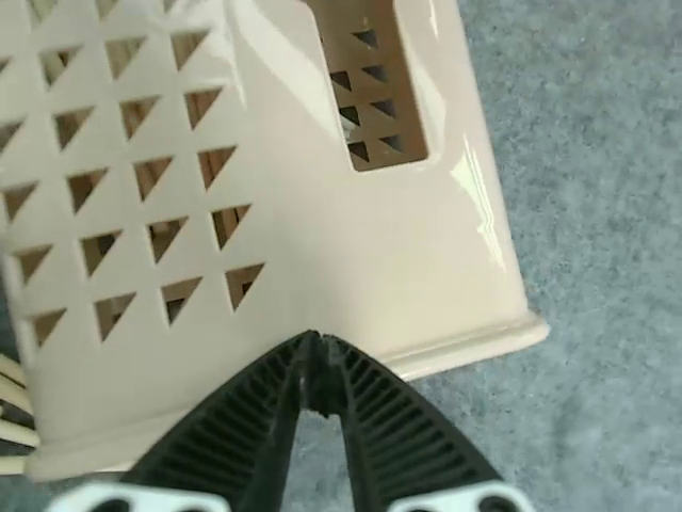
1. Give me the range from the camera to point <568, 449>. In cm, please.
18.7 cm
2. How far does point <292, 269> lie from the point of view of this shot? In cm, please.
13.9 cm
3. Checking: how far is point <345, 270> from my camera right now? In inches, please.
5.6 in
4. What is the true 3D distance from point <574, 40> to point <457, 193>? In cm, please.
9.5 cm
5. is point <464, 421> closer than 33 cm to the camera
Yes
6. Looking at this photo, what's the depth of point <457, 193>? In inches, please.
5.9 in
